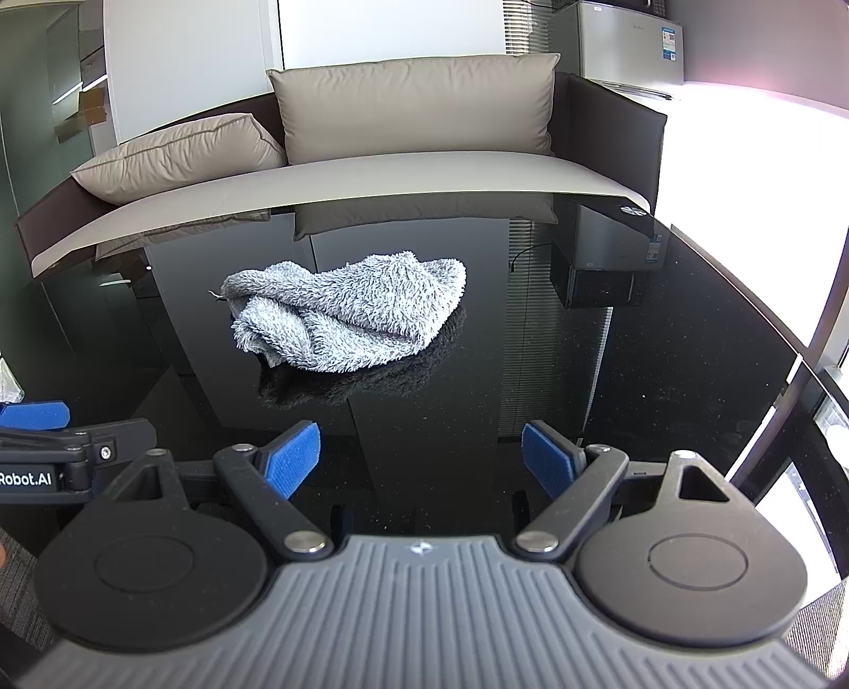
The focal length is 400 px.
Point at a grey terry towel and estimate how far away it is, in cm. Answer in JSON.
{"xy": [372, 312], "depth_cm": 24.2}
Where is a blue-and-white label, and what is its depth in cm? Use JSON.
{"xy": [667, 49], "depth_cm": 99.6}
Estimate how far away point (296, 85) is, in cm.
110.1
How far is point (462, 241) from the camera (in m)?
0.402
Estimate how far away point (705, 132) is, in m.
1.066
